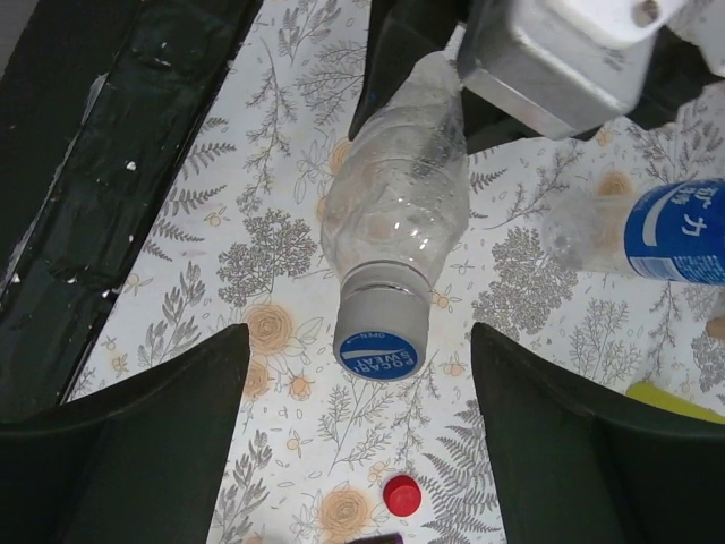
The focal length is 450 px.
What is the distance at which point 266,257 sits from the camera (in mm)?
343

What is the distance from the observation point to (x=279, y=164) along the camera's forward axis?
1.110ft

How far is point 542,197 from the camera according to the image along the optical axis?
385mm

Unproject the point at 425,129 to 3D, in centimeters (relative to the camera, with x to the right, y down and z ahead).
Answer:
(2.7, -6.2, 18.9)

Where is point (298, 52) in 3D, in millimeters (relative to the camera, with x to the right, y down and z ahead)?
(-49, -169, 333)

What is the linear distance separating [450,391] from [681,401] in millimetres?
201

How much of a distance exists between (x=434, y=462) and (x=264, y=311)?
199mm

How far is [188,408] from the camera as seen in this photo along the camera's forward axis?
0.10 metres

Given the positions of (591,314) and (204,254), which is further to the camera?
(591,314)

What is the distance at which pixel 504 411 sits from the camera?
11.2 cm

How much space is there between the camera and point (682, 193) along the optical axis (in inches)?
10.33

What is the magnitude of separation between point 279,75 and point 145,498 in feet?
1.04

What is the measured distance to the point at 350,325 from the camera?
135 mm

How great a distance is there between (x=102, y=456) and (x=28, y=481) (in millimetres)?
15

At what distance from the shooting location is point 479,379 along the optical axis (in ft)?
0.45

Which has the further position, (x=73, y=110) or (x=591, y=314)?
(x=591, y=314)

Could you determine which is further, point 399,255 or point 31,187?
point 31,187
